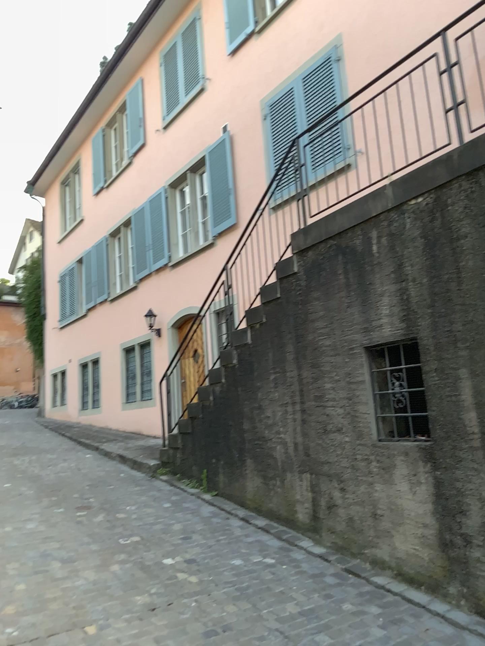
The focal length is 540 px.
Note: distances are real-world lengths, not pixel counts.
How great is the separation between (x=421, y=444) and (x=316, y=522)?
1411 mm

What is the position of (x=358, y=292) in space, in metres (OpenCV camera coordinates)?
(0.91, -0.23, 4.28)

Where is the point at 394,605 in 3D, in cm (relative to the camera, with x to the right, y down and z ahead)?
(97, 184, 348)

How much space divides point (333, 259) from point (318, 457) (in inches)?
66.4

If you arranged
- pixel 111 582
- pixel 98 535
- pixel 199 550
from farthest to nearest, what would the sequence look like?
pixel 98 535 → pixel 199 550 → pixel 111 582

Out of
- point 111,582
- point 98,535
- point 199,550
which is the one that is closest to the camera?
point 111,582

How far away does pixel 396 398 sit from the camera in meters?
4.12

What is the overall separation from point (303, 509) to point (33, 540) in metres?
2.33

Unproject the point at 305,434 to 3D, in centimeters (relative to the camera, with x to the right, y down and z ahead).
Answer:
(55, 100, 477)

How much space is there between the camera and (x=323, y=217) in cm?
470

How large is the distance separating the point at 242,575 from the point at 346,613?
831 millimetres

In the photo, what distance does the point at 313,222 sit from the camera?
4773 mm

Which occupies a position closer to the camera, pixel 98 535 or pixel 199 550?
pixel 199 550

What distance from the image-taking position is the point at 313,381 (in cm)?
472

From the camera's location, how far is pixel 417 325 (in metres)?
3.79

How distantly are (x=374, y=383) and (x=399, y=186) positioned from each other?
1.52 metres

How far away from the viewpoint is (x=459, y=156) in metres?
3.50

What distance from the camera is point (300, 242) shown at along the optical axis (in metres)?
4.88

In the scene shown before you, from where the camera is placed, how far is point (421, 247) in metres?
3.77

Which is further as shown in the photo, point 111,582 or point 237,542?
point 237,542

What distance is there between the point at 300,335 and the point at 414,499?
172 centimetres

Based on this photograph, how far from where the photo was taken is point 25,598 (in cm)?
343
